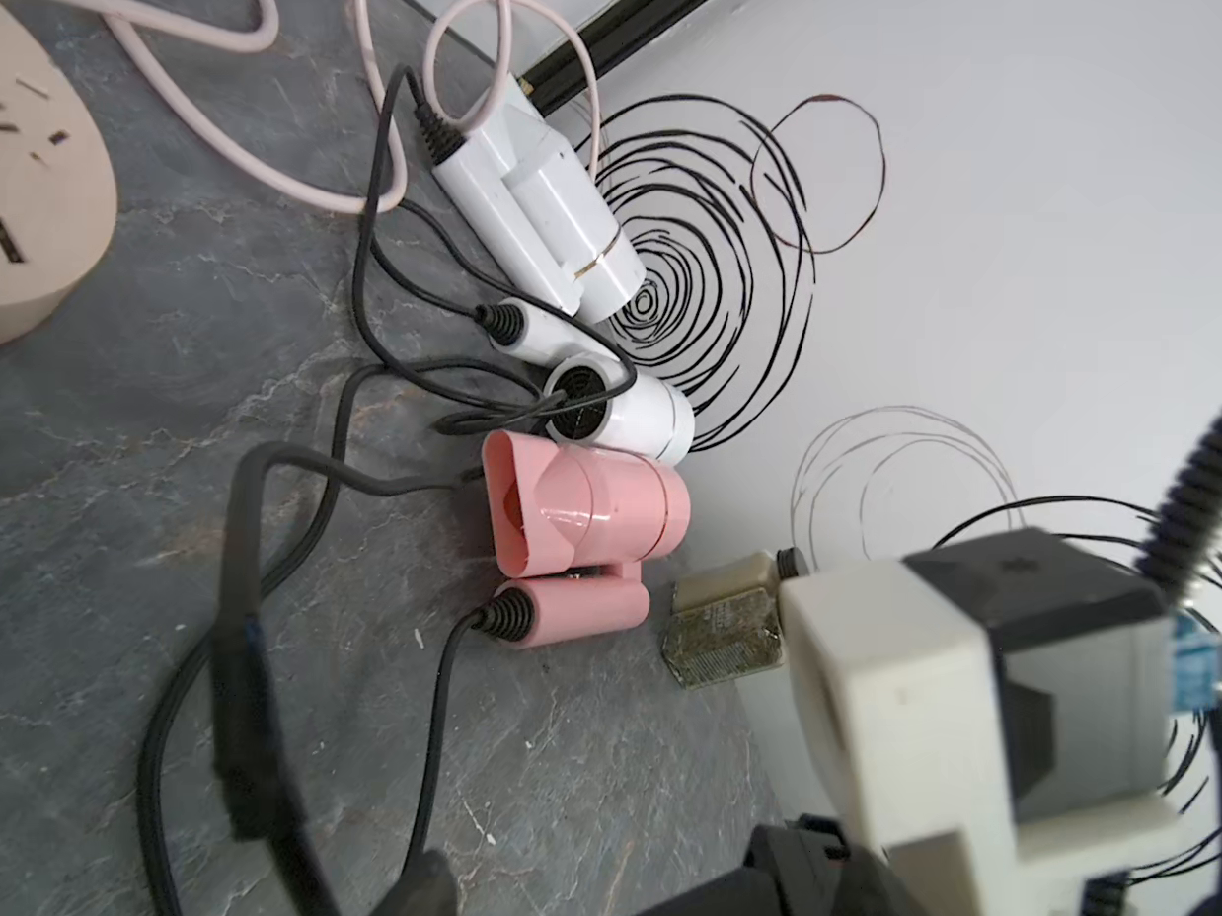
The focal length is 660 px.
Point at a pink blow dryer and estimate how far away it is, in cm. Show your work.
Position in the image: (586, 507)
Edge pixels: (583, 447), (600, 632)
Apparent size = sqrt((600 - 583)**2 + (632 - 447)**2) = 186 px
Actual size ~ 10.1 cm
Depth = focal length * actual size / apparent size = 660 * 10.1 / 186 = 35.8 cm
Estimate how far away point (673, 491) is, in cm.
42.7
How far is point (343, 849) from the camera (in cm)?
23.5
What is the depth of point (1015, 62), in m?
0.519
